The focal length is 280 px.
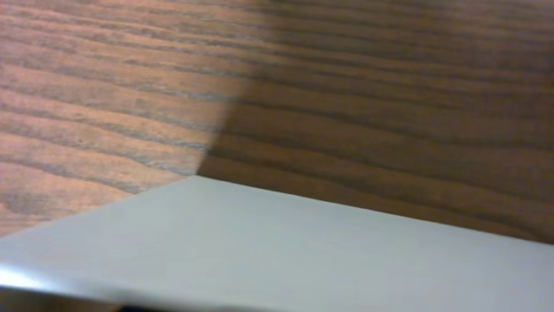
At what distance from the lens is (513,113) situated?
0.138 metres

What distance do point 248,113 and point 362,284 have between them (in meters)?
0.098

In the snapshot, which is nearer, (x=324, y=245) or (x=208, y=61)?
(x=324, y=245)

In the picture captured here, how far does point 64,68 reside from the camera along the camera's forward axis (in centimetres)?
13.4

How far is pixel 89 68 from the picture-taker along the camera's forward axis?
0.442ft

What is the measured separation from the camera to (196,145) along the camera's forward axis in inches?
5.33

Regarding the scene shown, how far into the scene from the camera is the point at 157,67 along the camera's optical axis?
135 mm

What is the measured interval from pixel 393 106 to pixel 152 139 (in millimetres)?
118

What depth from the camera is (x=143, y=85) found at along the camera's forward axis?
135 millimetres

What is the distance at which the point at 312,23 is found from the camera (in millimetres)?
136

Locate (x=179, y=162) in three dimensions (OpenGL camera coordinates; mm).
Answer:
(-46, -4, -135)

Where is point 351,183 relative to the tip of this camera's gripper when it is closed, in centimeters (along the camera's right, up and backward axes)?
(3.8, 2.1, -4.2)

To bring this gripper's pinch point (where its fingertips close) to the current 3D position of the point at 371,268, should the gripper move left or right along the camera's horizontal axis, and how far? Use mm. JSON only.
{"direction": "right", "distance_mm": 22}

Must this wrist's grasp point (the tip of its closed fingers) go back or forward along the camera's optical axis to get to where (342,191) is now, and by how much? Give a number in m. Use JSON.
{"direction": "forward", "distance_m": 0.042}

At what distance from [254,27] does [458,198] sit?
0.131 metres

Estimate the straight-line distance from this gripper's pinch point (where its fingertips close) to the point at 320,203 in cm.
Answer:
4.1

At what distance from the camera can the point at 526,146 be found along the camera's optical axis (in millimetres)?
138

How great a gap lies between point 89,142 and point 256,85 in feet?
0.280

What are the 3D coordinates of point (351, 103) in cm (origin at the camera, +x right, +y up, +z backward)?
(3.7, 2.5, -13.6)

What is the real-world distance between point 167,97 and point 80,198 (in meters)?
0.065

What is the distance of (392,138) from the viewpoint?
0.137 m

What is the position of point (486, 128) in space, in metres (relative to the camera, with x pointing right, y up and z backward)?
(0.105, 0.013, -0.138)

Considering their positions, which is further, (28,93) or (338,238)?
(28,93)

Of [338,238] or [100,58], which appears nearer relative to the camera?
[338,238]

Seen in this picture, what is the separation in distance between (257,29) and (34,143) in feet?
0.397
